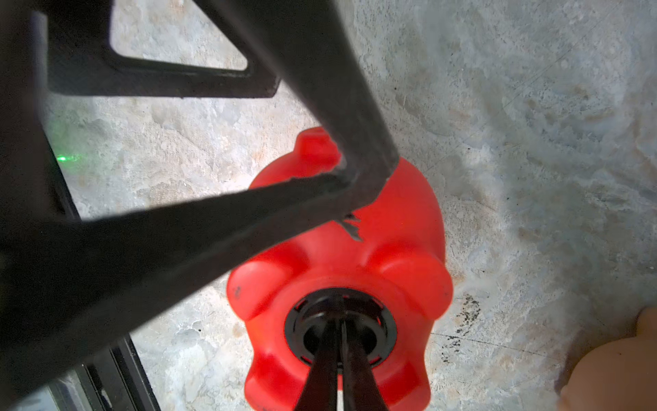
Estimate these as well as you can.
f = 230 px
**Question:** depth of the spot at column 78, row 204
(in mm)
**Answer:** Roughly 197 mm from the viewpoint.

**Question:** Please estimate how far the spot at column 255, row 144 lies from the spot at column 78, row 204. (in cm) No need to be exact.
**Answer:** I get 16 cm.

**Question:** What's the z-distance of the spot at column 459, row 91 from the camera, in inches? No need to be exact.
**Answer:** About 7 in.

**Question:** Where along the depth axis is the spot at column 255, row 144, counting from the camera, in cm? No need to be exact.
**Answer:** Depth: 18 cm.

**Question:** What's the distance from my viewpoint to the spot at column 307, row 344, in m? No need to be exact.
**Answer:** 0.09 m.

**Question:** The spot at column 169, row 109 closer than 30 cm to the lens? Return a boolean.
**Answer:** True

